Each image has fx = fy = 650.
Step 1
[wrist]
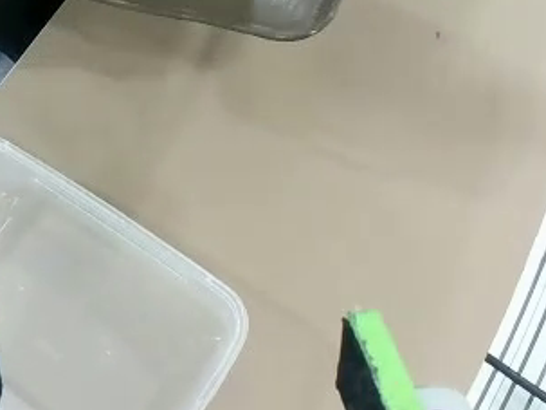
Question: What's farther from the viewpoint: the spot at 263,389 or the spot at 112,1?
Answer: spot at 263,389

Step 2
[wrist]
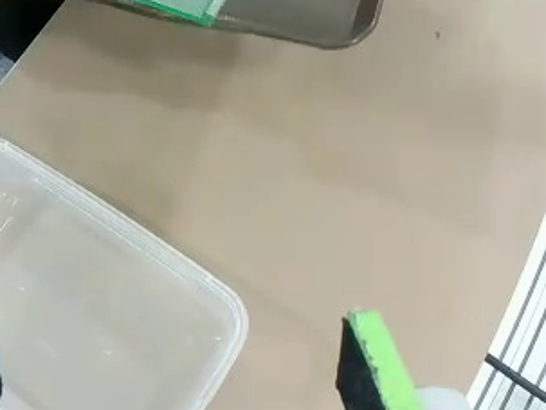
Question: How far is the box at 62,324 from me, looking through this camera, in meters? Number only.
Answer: 0.599

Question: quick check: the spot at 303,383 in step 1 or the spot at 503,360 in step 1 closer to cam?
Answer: spot at 303,383 in step 1

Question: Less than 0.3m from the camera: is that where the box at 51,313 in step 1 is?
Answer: No.

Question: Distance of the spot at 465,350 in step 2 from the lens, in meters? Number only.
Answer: 0.600

